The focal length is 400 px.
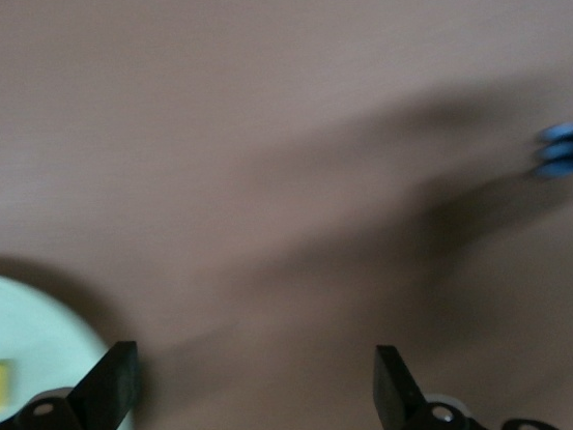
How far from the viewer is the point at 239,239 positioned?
0.275 metres

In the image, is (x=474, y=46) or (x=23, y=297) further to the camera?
(x=474, y=46)

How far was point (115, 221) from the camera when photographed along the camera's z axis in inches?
10.22

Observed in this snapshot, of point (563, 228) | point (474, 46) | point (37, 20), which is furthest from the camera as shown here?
point (563, 228)

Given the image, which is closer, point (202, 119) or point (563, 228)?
point (202, 119)

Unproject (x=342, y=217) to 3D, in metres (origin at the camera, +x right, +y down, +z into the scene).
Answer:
(0.040, 0.001, 0.286)

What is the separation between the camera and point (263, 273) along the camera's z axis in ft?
0.919

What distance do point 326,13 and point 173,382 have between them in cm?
27.4

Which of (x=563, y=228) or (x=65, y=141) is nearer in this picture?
(x=65, y=141)

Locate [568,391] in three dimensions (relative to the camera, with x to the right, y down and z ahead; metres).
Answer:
(0.235, 0.147, 0.335)

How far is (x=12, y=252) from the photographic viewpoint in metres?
0.251

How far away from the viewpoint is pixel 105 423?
0.402 ft

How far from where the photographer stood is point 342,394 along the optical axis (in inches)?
11.81

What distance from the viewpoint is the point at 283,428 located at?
0.966 ft

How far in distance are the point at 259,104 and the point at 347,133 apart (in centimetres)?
6.4

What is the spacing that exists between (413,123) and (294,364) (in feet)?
0.634

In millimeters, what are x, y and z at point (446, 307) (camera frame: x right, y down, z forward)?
(122, 70, 307)

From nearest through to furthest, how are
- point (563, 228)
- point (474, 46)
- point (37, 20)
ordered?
point (37, 20) < point (474, 46) < point (563, 228)

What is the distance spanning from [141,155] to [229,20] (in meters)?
0.105

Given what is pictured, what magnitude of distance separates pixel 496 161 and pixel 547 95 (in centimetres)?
6.4

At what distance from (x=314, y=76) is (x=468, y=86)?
0.116 metres

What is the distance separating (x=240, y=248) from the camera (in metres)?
0.276

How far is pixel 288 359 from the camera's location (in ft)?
0.950
